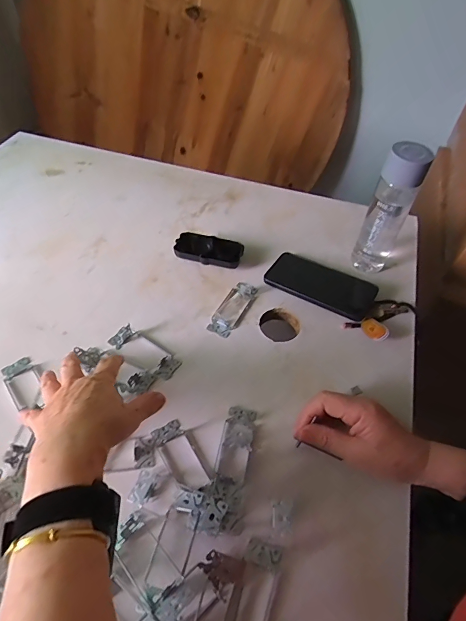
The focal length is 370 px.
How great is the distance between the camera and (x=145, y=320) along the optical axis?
21.60 inches

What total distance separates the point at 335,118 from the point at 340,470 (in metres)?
1.148

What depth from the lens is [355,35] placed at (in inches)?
43.62

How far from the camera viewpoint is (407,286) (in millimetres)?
584

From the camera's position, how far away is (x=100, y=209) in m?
0.690

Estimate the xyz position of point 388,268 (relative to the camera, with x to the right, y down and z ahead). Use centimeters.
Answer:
(24.8, -6.7, 59.8)

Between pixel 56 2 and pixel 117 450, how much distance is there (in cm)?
135.4

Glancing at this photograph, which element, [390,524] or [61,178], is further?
[61,178]

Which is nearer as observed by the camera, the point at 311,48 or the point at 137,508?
the point at 137,508

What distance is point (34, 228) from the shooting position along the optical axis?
657 millimetres

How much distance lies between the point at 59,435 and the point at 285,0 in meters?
1.260

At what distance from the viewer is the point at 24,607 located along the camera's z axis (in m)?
0.217

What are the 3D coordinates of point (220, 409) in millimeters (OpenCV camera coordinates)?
(-16, 123, 466)

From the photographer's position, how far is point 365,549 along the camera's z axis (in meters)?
0.378

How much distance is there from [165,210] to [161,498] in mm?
481

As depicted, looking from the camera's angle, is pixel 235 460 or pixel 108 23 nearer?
pixel 235 460

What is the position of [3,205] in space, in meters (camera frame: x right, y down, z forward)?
(-0.426, -0.194, 0.696)

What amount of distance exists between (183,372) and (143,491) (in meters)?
0.151

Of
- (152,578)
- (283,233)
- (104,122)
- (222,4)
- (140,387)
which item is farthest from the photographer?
(104,122)

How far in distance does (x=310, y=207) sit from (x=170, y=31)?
2.887 ft

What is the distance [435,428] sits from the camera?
1061 mm

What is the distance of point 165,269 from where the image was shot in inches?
23.81

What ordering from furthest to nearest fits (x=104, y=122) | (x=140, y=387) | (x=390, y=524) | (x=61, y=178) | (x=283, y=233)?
(x=104, y=122), (x=61, y=178), (x=283, y=233), (x=140, y=387), (x=390, y=524)
